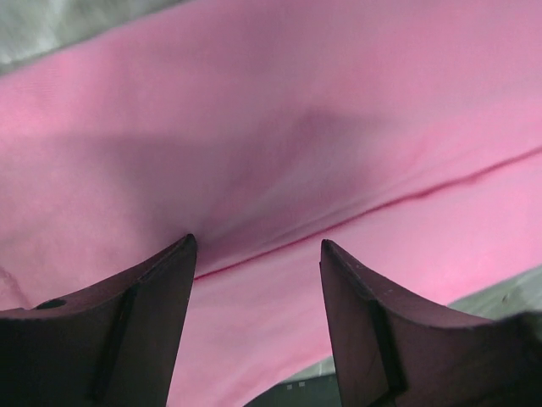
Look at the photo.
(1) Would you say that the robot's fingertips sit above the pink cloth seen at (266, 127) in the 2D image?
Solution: no
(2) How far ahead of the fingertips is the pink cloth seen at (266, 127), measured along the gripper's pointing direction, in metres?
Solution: 0.023 m
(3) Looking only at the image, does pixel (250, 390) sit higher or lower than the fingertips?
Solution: lower
